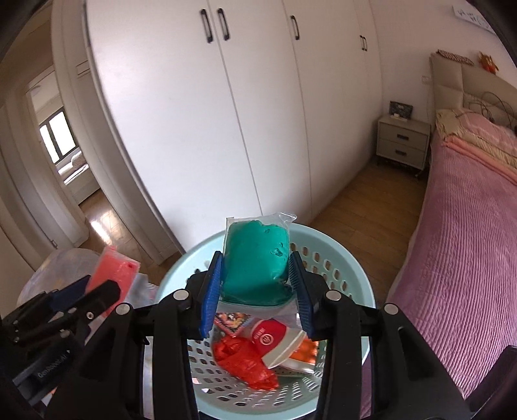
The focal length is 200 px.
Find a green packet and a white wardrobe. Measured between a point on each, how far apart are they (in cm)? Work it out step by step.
Green packet: at (255, 274), depth ~ 10.3 cm
White wardrobe: at (243, 108), depth ~ 60.1 cm
Gap across the image ~ 37.3 cm
Depth gap = 60.1 - 10.3 = 49.8 cm
Distance = sqrt(gap across the image**2 + depth gap**2) = sqrt(37.3**2 + 49.8**2) = 62.2 cm
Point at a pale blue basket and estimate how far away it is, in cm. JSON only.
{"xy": [209, 378], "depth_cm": 19.8}
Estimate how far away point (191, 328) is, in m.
0.065
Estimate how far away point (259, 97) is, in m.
0.624
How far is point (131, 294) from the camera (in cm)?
28.4
